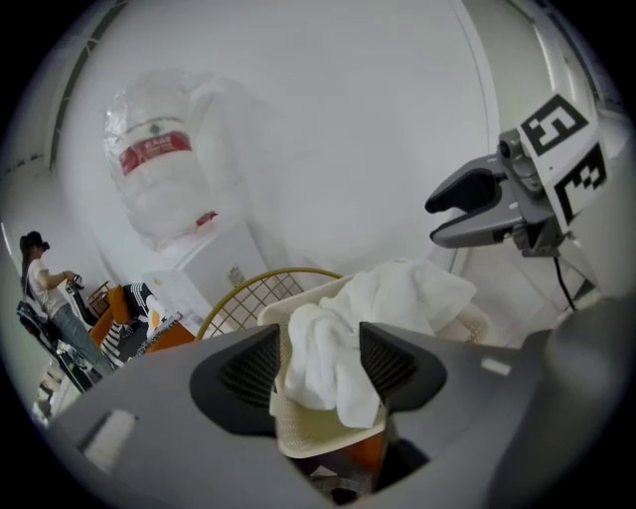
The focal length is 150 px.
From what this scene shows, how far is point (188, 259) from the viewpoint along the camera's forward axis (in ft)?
0.849

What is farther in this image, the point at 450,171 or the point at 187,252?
the point at 450,171

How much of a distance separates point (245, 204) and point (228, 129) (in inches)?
9.56

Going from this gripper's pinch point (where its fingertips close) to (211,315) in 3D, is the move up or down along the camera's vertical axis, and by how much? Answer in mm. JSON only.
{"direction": "down", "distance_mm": 73}

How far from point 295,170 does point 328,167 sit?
9.6 cm

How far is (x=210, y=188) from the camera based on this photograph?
1.293ft

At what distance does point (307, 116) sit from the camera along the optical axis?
321 millimetres

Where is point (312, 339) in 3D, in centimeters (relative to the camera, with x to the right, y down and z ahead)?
(-1.2, 12.3, 19.5)

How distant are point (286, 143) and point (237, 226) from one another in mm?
284

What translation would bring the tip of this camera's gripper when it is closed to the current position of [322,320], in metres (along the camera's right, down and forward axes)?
(-0.005, 0.044, 0.095)

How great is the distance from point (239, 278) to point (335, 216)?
1.156 feet

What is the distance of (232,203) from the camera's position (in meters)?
0.449

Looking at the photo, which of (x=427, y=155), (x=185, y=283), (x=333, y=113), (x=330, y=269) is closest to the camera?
(x=185, y=283)

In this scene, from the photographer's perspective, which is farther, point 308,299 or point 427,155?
point 427,155

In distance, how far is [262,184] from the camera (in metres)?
0.422

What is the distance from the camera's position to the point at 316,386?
16.0cm

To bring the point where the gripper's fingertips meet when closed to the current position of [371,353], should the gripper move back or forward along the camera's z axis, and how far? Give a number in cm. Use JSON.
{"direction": "back", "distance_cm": 2.9}

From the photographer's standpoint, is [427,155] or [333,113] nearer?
[333,113]

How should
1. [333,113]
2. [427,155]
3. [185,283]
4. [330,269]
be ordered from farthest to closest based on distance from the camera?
[330,269]
[427,155]
[333,113]
[185,283]

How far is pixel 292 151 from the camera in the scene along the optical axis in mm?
373

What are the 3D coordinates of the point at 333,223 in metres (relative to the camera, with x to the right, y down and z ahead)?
(0.042, -0.099, 0.489)

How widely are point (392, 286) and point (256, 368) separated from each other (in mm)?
200

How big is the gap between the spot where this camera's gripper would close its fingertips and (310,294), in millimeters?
192

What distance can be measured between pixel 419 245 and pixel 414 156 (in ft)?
1.065

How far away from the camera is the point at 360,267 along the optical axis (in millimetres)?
583

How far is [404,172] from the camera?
394 millimetres

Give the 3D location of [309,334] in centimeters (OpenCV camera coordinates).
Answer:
(-1.6, 11.7, 19.8)
